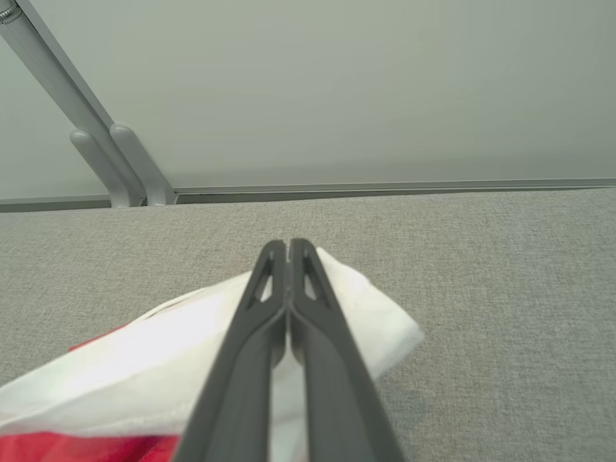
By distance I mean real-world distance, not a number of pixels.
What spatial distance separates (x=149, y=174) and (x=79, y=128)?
0.404 feet

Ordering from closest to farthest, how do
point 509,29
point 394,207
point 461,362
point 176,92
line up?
point 461,362 → point 394,207 → point 509,29 → point 176,92

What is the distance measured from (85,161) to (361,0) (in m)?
0.489

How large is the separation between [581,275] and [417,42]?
0.290m

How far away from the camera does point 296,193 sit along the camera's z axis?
621 millimetres

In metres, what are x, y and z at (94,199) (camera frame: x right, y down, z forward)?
(-0.402, -0.059, 0.689)

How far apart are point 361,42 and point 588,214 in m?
0.277

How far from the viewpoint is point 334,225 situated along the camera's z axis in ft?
0.862

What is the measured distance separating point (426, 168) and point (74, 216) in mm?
445

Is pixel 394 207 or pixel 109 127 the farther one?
pixel 109 127

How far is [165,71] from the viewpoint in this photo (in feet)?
1.517

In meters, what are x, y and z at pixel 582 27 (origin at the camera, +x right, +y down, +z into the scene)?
(0.265, -0.196, 0.382)

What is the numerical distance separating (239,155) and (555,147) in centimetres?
41.6

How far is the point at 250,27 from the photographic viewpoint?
1.337ft

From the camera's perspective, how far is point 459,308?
21.7 cm

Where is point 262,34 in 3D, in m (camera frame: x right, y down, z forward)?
(-0.050, -0.216, 0.414)

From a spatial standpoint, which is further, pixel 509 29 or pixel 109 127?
pixel 109 127

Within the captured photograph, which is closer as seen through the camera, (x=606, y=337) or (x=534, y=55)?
(x=606, y=337)

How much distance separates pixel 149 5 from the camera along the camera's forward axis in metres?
0.395

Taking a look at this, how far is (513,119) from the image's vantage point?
0.476m

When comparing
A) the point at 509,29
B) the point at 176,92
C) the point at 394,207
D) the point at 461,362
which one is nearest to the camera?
the point at 461,362

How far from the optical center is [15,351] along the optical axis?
0.705 feet

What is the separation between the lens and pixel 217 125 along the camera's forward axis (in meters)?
0.526
